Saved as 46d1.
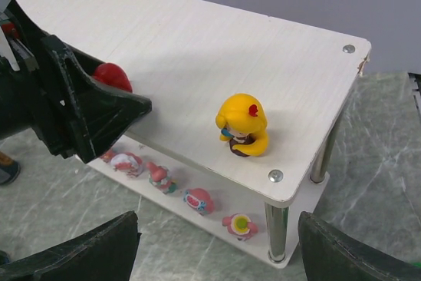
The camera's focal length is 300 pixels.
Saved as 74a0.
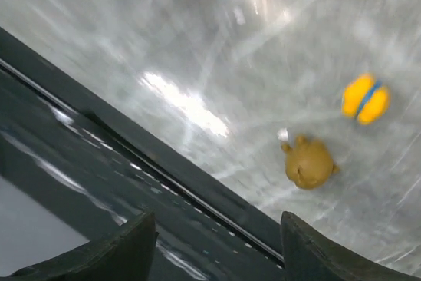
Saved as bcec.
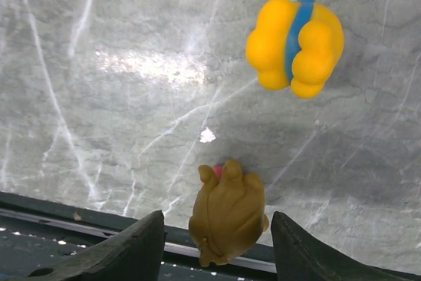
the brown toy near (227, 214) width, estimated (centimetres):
4
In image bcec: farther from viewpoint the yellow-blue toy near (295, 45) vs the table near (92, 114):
table
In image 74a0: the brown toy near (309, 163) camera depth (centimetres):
22
